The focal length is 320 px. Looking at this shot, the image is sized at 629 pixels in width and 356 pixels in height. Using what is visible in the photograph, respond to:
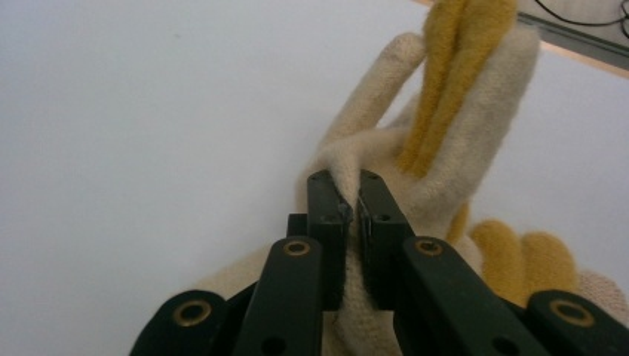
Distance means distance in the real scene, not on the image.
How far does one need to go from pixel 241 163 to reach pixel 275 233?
0.145 ft

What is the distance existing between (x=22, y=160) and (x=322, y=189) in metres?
0.17

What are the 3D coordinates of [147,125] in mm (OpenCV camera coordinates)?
(-96, -30, 185)

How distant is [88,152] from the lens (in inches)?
6.89

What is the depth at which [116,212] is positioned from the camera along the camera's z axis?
15.8 centimetres

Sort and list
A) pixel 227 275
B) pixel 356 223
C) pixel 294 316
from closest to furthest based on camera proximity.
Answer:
1. pixel 294 316
2. pixel 356 223
3. pixel 227 275

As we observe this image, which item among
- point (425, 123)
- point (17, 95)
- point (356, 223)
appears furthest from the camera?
point (17, 95)

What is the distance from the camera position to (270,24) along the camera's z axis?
232 millimetres

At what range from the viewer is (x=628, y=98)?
203mm

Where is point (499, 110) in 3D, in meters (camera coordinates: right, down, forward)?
(0.053, -0.019, 0.091)

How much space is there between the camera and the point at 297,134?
18.4 cm

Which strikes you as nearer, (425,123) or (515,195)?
(425,123)

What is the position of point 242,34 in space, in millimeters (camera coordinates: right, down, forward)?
(-50, -100, 226)

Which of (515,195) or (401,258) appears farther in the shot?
(515,195)

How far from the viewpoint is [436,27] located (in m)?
0.10

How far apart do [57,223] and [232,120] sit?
100 mm

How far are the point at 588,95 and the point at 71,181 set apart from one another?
0.31m

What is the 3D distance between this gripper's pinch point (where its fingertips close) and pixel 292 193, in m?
0.06

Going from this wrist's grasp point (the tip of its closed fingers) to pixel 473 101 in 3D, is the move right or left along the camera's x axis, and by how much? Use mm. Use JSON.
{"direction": "right", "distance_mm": 37}

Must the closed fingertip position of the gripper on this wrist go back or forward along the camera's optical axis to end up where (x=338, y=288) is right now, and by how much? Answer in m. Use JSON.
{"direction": "back", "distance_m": 0.032}

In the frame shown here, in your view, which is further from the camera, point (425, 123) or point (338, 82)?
point (338, 82)

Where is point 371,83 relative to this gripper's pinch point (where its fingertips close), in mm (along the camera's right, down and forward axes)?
(12, -41, 6)

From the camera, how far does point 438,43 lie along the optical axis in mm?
96

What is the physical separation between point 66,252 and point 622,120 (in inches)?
12.28

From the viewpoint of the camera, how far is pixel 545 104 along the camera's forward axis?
19.8 centimetres

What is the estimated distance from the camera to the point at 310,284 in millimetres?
61

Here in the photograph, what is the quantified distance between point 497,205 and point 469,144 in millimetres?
85
